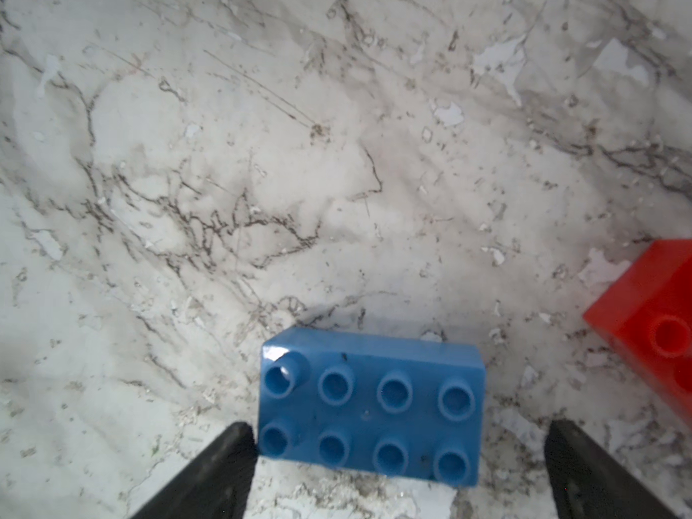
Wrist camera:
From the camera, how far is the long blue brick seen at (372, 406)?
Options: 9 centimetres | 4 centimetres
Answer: 9 centimetres
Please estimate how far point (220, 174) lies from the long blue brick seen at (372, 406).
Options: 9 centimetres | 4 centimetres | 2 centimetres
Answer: 9 centimetres
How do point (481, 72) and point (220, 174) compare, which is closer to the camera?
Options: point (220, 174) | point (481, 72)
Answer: point (481, 72)
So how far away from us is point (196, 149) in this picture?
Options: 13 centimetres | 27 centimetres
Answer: 13 centimetres
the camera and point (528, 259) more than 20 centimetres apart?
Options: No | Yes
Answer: No
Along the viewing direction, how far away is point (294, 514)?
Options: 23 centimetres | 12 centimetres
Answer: 12 centimetres
